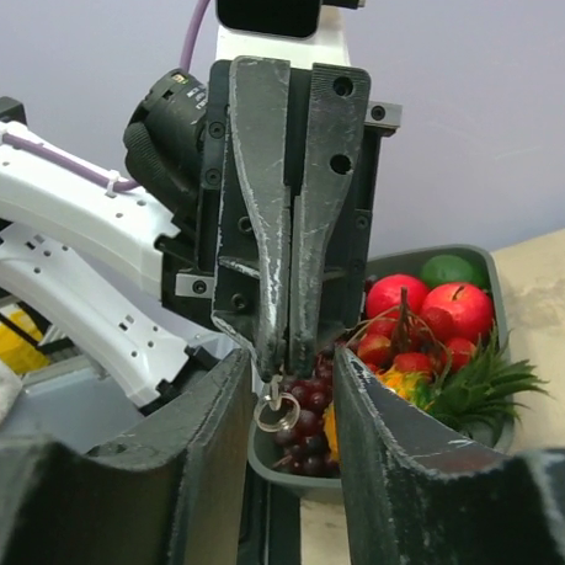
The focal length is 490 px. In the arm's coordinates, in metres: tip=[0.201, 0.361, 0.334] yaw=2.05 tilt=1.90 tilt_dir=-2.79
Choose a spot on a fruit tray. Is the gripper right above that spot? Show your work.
Fruit tray: at (264, 452)
Going straight down, the gripper lands at: (291, 357)
Gap right in the picture ≈ -0.131 m
Gap up in the picture ≈ 0.225 m (measured in the arm's xy plane; from this camera angle, the point appears below the landing spot)
Picture right, in the arm's axes = (cos(yaw), sin(yaw)) = (cos(2.05), sin(2.05)) = (-0.461, 0.887)
Picture up, in the arm's axes = (-sin(yaw), cos(yaw)) = (-0.887, -0.461)
Move = gap right · picture right + gap up · picture up = -0.131 · (-0.461, 0.887) + 0.225 · (-0.887, -0.461) = (-0.139, -0.220) m
Target = tip + move = (0.201, 0.361) + (-0.139, -0.220) = (0.062, 0.141) m
Distance to move = √((-0.139)² + (-0.220)²) = 0.260 m
Lined up (within 0.02 m)? 0.260 ≥ 0.02, so no
